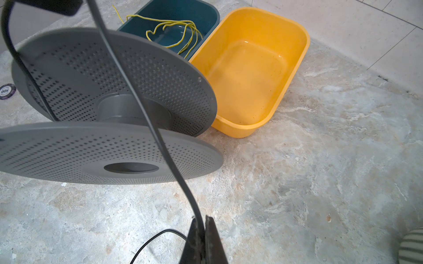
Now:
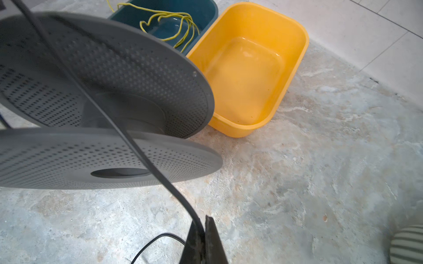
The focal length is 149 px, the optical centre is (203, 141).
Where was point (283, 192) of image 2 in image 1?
[285, 191]
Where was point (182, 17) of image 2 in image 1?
[185, 24]
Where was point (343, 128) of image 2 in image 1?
[349, 128]
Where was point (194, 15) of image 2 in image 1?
[198, 22]
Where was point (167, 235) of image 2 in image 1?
[170, 231]
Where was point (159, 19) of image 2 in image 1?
[164, 28]
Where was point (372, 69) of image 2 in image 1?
[380, 67]
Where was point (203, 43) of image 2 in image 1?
[205, 48]
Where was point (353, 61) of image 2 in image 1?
[359, 60]
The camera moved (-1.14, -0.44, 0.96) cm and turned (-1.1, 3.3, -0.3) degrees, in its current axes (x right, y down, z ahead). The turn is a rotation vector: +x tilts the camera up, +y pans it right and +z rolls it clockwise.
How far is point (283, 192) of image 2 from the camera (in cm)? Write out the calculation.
Match in image 1: (285, 191)
Lens distortion: small
With the camera's turn undone = (285, 191) rotated by (1.1, -3.3, 0.3) degrees = (273, 187)
Disparity in x = 273 − 283 = -10 px
Pixels from centre = 273 − 203 = 70 px
Depth = (focal length × move right − pixels from centre × move ahead) / disparity = (149 × (-1.14) − 70 × 0.96) / (-10) = (-169.86 − 67.2) / (-10) = -237.06 / (-10) = 23.7 cm
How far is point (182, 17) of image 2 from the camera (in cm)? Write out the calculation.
Match in image 1: (185, 24)
Lens distortion: small, but non-square pixels can throw off triangulation
Depth by eye ≈ 29.9 cm
